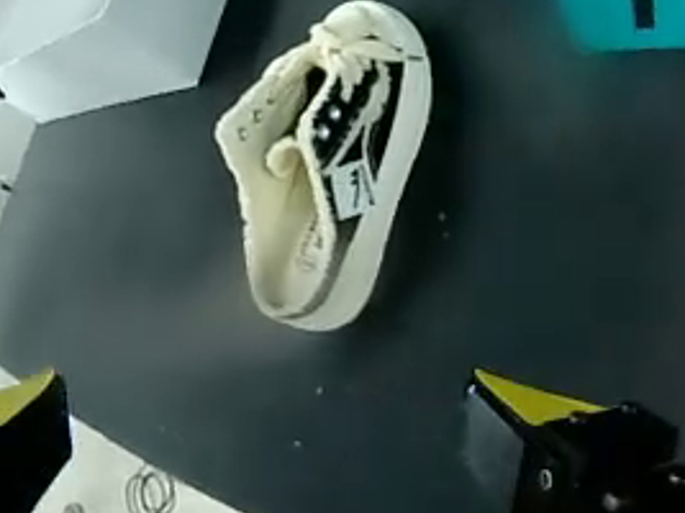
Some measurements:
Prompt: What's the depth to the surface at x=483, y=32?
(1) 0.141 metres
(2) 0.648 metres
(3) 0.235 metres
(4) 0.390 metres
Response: 4

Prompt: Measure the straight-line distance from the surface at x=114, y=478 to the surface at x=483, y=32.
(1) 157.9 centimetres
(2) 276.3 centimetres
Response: 1

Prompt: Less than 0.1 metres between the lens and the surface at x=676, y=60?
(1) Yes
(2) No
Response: 2

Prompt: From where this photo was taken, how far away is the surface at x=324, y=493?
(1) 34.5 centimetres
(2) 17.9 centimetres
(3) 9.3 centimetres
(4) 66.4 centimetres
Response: 1

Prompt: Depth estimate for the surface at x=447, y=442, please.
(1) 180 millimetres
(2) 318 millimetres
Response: 2

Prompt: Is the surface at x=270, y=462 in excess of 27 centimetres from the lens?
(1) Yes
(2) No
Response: 1

